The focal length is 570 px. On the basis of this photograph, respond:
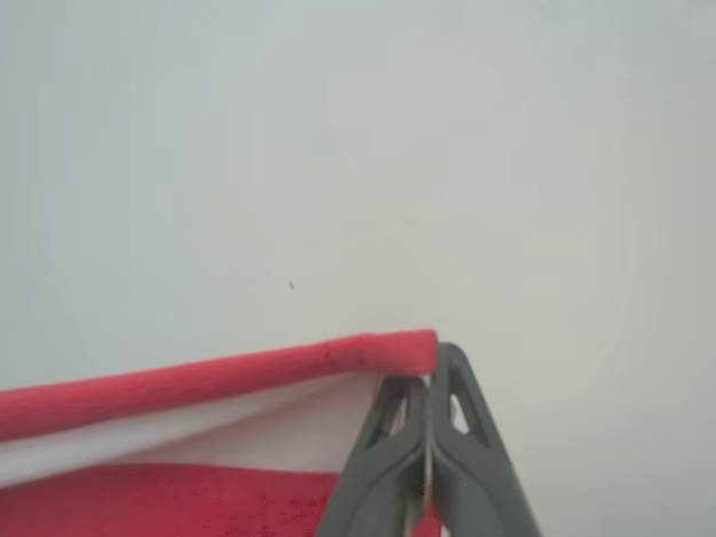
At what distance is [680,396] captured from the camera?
0.469m

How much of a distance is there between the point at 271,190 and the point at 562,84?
26.8 cm

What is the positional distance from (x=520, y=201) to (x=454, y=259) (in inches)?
2.94

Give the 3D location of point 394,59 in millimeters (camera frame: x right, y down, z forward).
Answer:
(34, -174, 502)

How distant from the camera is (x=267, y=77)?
0.528m

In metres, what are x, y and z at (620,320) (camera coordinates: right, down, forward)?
(0.230, 0.043, 0.467)

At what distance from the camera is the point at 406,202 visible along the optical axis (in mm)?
507

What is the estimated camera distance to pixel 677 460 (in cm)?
47.9

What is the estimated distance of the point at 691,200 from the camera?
0.443 meters

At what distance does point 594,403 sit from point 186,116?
0.451 m

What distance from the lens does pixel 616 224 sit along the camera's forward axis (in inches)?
18.12

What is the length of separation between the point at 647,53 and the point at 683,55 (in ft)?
0.091

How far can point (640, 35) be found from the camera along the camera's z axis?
1.465 ft

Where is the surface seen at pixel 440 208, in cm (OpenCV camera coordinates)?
(7.3, -5.2, 49.8)

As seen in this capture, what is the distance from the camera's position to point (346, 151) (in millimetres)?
518

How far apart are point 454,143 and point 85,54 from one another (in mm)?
336

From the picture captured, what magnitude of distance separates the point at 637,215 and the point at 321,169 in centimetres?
27.7

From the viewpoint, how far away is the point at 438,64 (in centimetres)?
49.5
